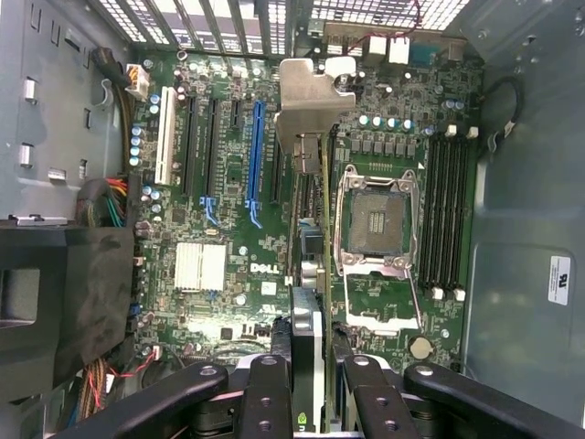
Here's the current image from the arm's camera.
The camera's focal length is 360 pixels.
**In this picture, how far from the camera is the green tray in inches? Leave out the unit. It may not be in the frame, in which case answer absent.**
absent

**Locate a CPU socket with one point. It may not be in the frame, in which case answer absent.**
x=375, y=219

